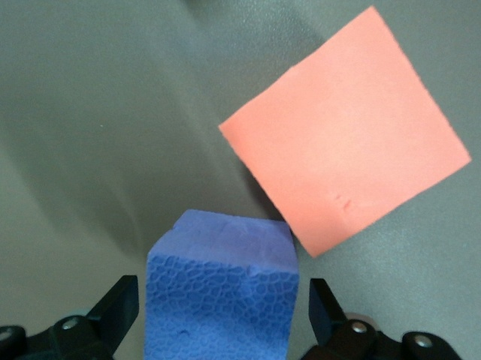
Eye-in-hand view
Turning the photo upside down by spinning it 180 degrees, on which side would the orange block located at (348, 136) appear, left or right? Answer: left
Would someone who claims the orange block located at (348, 136) lies right of the image centre be mistaken? Answer: no
Scanning the photo from top to bottom, which of the orange block located at (348, 136) or the bluish block located at (222, 275) would you reach last? Answer: the bluish block
